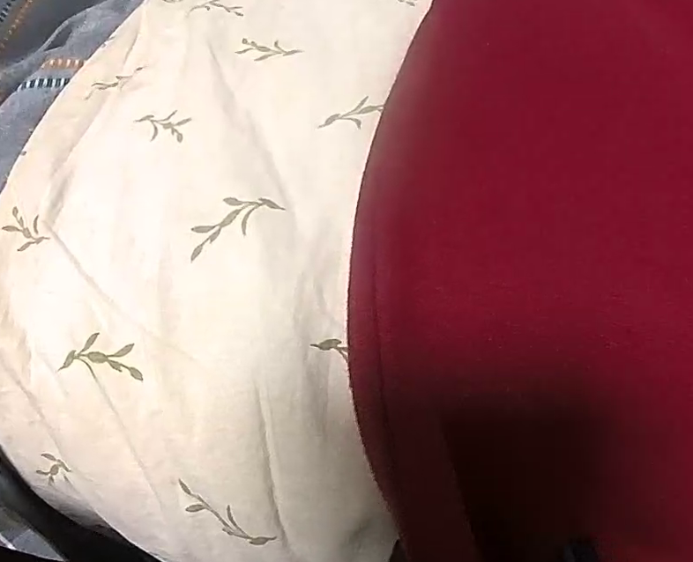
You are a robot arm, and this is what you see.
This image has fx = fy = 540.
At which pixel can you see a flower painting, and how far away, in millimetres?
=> I can't find the flower painting in this picture.
Give a pixel on the leaf-print pillow, and its distance along the optical axis in millimetres.
=> (175,210), 194 millimetres
What is the distance between the camera and the red garment @ (661,237) in millimetres?
=> 162 millimetres
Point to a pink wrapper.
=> I don't see the pink wrapper anywhere in the frame.
